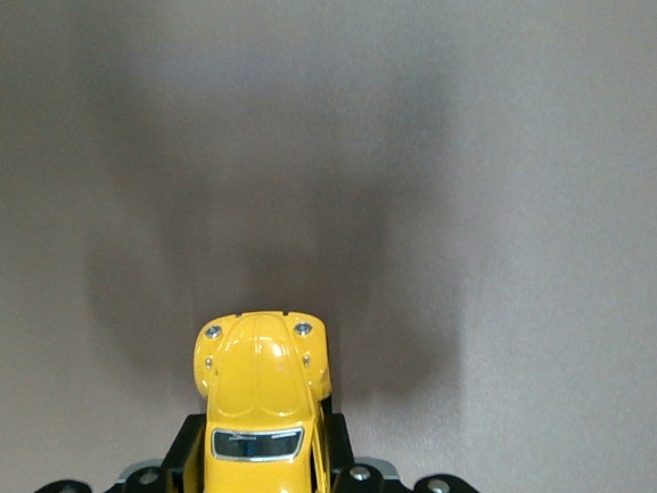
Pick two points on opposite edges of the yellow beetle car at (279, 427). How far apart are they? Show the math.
Physical size ≈ 3.7 cm
Opposite edges: (205, 433), (322, 425)
Size in the image = √((322 - 205)² + (433 - 425)²) = 117 px
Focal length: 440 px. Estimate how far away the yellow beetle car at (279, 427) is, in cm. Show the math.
Depth = focal length · physical size / size in the image = 440 · 3.7 / 117 = 13.9 cm
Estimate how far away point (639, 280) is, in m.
0.144
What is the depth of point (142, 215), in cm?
16.8
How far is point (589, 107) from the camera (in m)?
0.142
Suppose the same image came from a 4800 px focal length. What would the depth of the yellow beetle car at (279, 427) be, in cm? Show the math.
Depth = focal length · physical size / size in the image = 4800 · 3.7 / 117 = 151.8 cm
